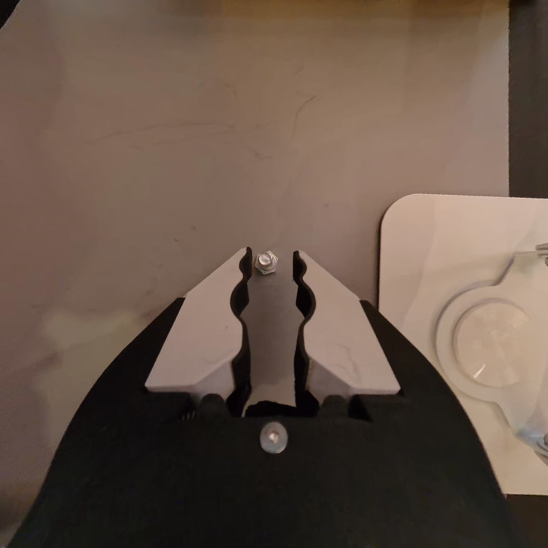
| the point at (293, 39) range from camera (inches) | 8 |
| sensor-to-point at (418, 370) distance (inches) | 3 |
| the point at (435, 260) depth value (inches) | 7 |
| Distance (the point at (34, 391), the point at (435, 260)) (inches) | 13 |
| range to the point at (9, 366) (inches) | 7 |
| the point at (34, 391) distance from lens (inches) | 7 |
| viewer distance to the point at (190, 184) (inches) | 8 |
